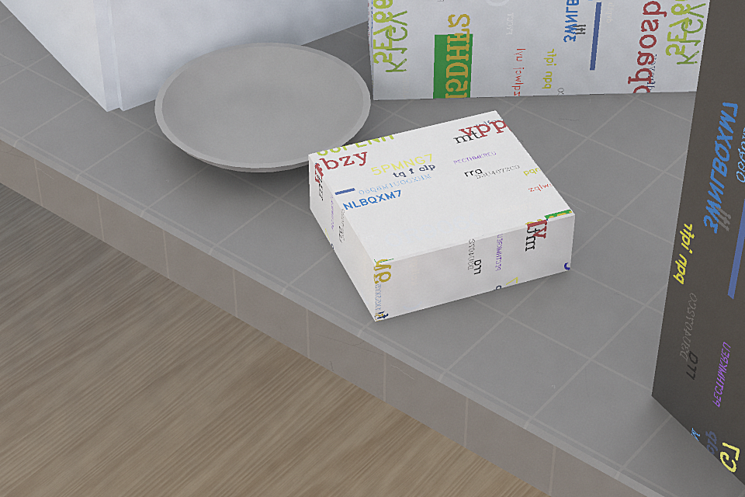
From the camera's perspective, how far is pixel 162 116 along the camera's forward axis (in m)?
0.710

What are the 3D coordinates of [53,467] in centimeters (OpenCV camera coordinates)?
(-26.3, 18.0, 140.4)

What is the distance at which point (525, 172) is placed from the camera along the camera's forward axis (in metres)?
0.660

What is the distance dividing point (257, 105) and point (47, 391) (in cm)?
79.1

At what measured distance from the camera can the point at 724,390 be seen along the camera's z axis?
566mm

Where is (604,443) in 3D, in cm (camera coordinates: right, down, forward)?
(8.0, 6.8, 59.0)

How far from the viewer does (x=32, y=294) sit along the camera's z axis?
156.7 cm

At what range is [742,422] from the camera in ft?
1.846

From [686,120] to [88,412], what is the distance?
2.733ft

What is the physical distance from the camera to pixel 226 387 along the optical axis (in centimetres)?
147.5

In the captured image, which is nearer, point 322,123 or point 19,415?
point 322,123

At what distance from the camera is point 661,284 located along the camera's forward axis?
0.654m

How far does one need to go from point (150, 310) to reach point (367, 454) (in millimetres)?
266

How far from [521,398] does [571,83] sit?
0.189m

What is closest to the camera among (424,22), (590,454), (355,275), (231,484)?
(590,454)

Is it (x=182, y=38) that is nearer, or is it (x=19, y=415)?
(x=182, y=38)

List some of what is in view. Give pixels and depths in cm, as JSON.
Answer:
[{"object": "box", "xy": [439, 214], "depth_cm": 64.0}]

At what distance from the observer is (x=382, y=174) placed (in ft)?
2.163
